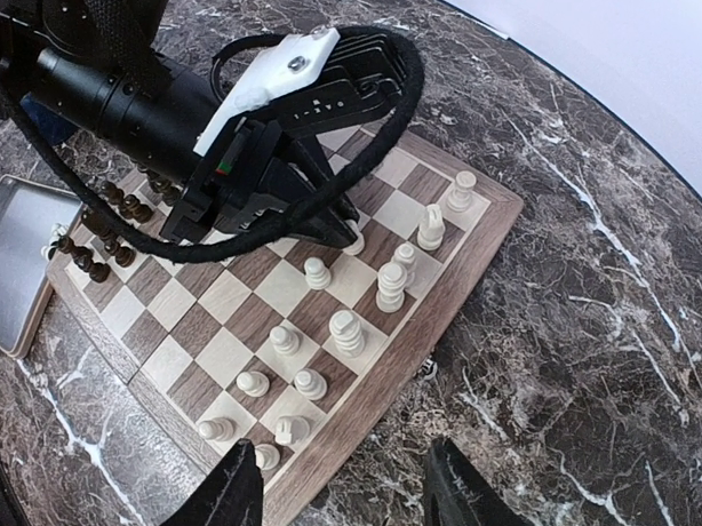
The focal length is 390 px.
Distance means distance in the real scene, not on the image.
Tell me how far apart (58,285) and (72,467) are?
0.152 meters

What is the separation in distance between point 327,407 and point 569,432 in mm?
179

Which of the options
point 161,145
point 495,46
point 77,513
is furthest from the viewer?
point 495,46

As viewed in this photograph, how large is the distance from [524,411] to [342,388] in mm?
133

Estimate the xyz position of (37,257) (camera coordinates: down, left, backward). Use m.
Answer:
(-0.004, 0.309, -0.300)

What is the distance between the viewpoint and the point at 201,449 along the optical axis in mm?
216

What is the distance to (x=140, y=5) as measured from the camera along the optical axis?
110 mm

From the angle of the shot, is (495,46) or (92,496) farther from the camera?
(495,46)

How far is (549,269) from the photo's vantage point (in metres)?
0.287

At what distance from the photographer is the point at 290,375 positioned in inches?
9.22

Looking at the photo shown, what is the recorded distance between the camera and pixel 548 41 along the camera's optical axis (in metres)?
0.383

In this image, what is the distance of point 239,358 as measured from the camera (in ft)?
0.786

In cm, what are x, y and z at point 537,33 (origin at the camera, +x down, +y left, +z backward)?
(-27.9, -23.1, -38.7)

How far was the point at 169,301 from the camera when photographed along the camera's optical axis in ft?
0.842

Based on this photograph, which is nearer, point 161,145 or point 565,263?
point 161,145

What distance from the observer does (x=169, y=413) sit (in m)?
0.226

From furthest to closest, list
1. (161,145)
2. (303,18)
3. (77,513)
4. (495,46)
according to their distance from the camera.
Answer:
(303,18) > (495,46) > (77,513) > (161,145)

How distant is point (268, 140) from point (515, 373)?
8.82 inches

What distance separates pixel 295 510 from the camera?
0.200 m

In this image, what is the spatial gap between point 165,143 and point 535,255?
10.74 inches

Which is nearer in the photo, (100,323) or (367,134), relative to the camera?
(100,323)

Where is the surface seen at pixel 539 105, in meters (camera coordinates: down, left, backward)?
(-0.162, -0.196, -0.354)

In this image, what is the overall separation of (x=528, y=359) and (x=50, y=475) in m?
0.395
